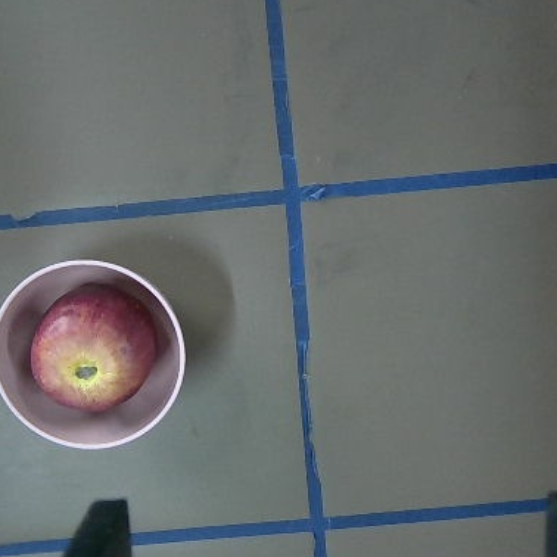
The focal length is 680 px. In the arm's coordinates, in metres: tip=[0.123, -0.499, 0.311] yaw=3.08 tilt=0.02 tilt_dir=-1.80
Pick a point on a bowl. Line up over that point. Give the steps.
Bowl: at (8, 383)
Spot straight below the gripper: (303, 313)
Offset right in the image ≈ -0.186 m
Offset up in the image ≈ -0.033 m
Image right, in the arm's axes = (cos(yaw), sin(yaw)) = (cos(3.08), sin(3.08)) = (-0.998, 0.062)
Image up, in the arm's axes = (-sin(yaw), cos(yaw)) = (-0.062, -0.998)
Move = offset right × image right + offset up × image up = -0.186 × (-0.998, 0.062) + (-0.033) × (-0.062, -0.998) = (0.188, 0.021) m
Target = tip + move = (0.123, -0.499) + (0.188, 0.021) = (0.311, -0.478) m
Distance to move = √(0.188² + 0.021²) = 0.189 m
Lined up already (within 0.02 m)? 0.189 ≥ 0.02, so no
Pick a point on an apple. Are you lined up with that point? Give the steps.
Apple: at (93, 360)
Spot straight below the gripper: (303, 313)
Offset right in the image ≈ -0.126 m
Offset up in the image ≈ -0.015 m
Image right, in the arm's axes = (cos(yaw), sin(yaw)) = (cos(3.08), sin(3.08)) = (-0.998, 0.062)
Image up, in the arm's axes = (-sin(yaw), cos(yaw)) = (-0.062, -0.998)
Move = offset right × image right + offset up × image up = -0.126 × (-0.998, 0.062) + (-0.015) × (-0.062, -0.998) = (0.127, 0.007) m
Target = tip + move = (0.123, -0.499) + (0.127, 0.007) = (0.250, -0.492) m
Distance to move = √(0.127² + 0.007²) = 0.127 m
Lined up (within 0.02 m)? 0.127 ≥ 0.02, so no
